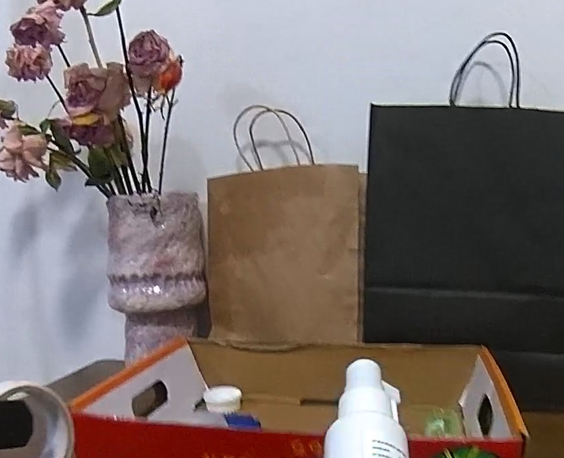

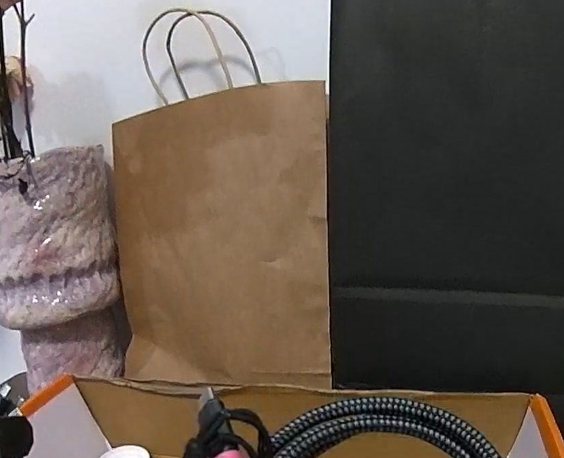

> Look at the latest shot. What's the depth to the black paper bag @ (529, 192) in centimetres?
26.5 centimetres
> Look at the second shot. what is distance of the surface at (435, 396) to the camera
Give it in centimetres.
27.4 centimetres
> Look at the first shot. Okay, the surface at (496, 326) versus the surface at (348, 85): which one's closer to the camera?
the surface at (496, 326)
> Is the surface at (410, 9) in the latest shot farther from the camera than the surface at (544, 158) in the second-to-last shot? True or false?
false
